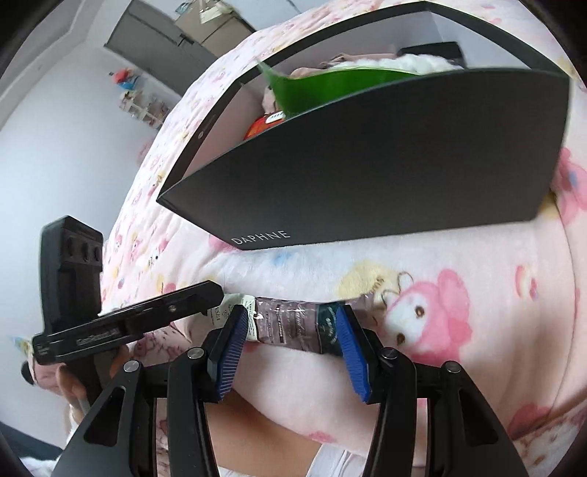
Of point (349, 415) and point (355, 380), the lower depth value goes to point (355, 380).
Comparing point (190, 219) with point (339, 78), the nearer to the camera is point (339, 78).
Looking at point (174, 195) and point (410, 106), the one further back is point (174, 195).
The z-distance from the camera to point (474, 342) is 4 inches.
